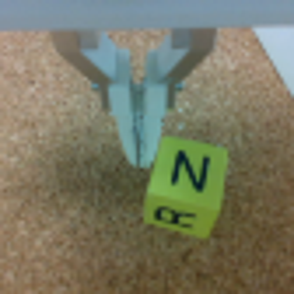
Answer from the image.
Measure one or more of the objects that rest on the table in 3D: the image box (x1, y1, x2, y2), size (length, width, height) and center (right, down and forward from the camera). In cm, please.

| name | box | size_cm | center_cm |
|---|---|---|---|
| green letter cube | [144, 136, 228, 238] | [3.7, 3.5, 3.4] | [2.0, 2.1, 18.7] |

